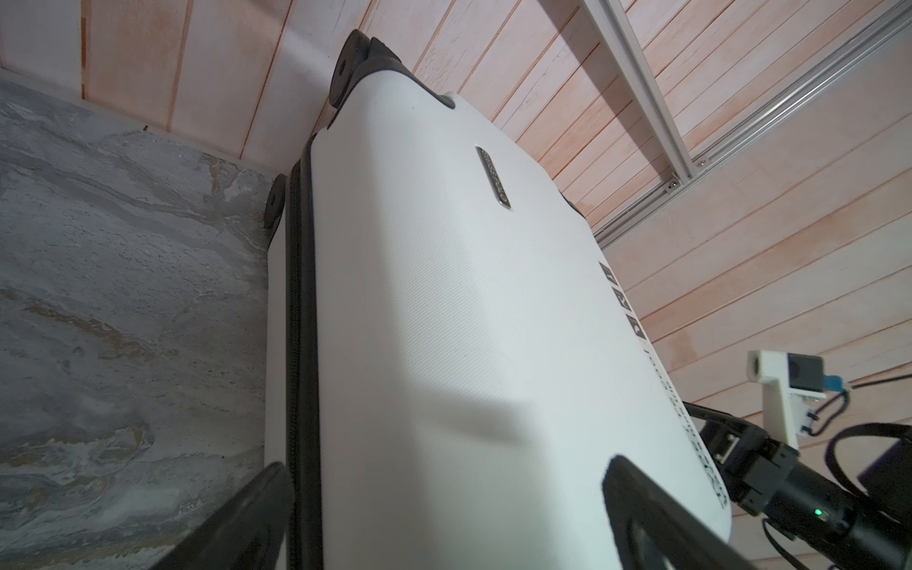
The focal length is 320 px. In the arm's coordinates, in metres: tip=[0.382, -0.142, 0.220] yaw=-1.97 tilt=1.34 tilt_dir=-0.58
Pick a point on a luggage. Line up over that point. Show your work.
Luggage: at (467, 376)
Going straight down, the gripper lands: below the picture
Gap right in the picture ≈ 0.014 m
Gap up in the picture ≈ 0.041 m
Picture right, in the arm's axes = (cos(yaw), sin(yaw)) = (cos(-1.97), sin(-1.97)) = (-0.389, -0.921)
Picture up, in the arm's axes = (-sin(yaw), cos(yaw)) = (0.921, -0.389)
Move = gap right · picture right + gap up · picture up = 0.014 · (-0.389, -0.921) + 0.041 · (0.921, -0.389) = (0.032, -0.029) m
New position = tip + move = (0.382, -0.142) + (0.032, -0.029) = (0.414, -0.171) m
Distance to move = √(0.032² + (-0.029)²) = 0.043 m
Already lined up (within 0.02 m)? 0.043 ≥ 0.02, so no
